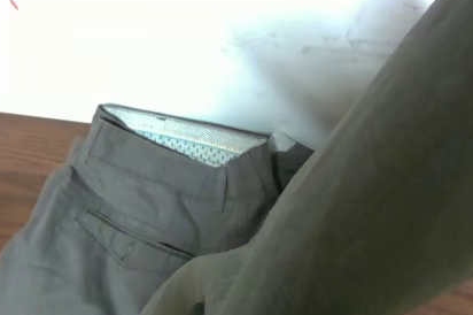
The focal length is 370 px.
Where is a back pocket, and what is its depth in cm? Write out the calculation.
Pixel: (145, 254)
Edge pixels: (122, 266), (138, 231)
Apparent size = sqrt((138 - 122)^2 + (266 - 231)^2) = 38 px
Actual size ≈ 3.5 cm
Distance = focal length * actual size / apparent size = 370 * 3.5 / 38 = 34.1 cm
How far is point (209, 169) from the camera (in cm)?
37.4
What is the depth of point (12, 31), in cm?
32.2
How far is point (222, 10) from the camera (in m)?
0.25
